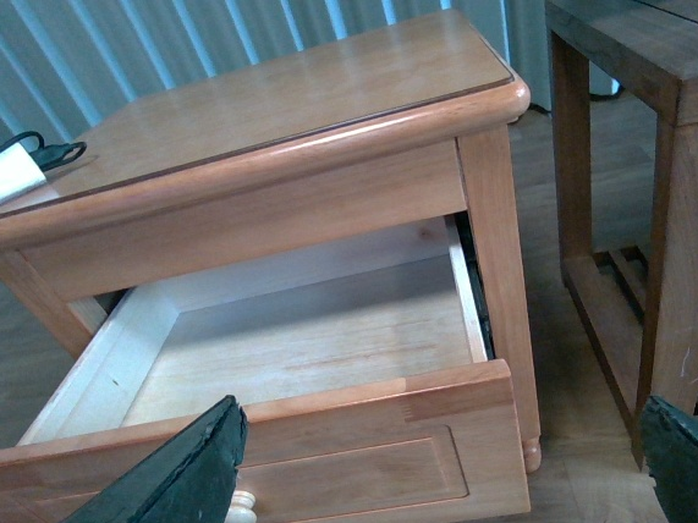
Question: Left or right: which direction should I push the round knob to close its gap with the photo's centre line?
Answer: Right.

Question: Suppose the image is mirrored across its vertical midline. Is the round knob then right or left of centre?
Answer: Right.

